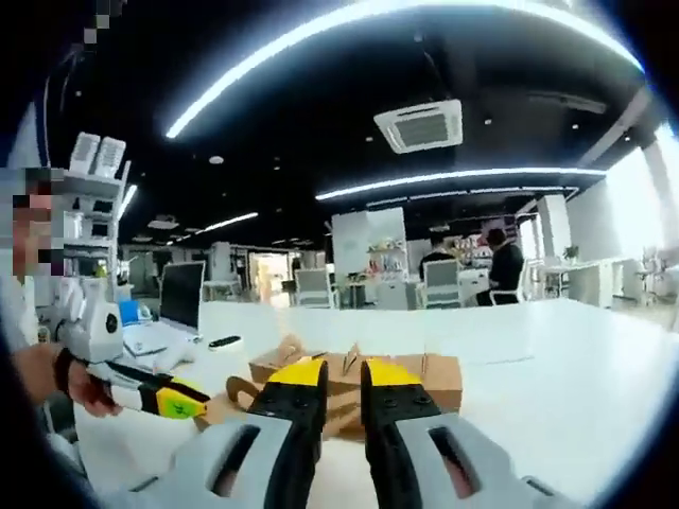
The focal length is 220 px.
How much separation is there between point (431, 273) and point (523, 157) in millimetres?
2586

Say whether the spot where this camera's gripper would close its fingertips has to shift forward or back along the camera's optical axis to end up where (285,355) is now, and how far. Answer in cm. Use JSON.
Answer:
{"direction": "forward", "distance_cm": 18.7}

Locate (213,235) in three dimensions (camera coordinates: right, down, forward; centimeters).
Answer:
(-312.3, -47.3, 474.3)

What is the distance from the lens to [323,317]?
3.295 feet

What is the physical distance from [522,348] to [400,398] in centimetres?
52.0

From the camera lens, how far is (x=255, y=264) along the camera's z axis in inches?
184.65

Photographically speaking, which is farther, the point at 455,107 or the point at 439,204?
the point at 439,204

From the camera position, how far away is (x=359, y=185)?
12.923 ft

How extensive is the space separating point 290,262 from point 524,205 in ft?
19.603

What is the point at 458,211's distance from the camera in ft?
15.597

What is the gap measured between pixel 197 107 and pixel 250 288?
3925 mm

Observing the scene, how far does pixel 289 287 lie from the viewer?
465.0cm

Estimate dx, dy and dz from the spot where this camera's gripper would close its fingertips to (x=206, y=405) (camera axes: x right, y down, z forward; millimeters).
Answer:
(-149, 95, 27)

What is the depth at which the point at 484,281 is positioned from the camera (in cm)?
256.0

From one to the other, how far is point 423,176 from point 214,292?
4.917 meters

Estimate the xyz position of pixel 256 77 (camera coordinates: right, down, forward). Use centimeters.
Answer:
(-79.3, -161.6, 143.9)

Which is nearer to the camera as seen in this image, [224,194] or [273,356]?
[273,356]

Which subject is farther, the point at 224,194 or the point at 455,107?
the point at 224,194

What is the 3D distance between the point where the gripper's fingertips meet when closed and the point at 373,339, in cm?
54.8

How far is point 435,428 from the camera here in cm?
4.8

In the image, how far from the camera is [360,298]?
176.98 inches

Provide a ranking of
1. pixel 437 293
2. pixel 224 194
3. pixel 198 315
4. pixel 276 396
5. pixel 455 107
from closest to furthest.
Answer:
1. pixel 276 396
2. pixel 198 315
3. pixel 455 107
4. pixel 437 293
5. pixel 224 194

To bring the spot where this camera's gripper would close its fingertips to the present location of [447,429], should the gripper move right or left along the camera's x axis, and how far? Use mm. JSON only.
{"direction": "right", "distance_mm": 20}

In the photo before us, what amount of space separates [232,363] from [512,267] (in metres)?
2.275

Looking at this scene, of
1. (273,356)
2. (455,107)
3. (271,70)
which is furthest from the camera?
(455,107)

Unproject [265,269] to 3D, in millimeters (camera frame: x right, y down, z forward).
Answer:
(-1694, 312, 4681)

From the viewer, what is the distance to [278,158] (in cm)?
291.9
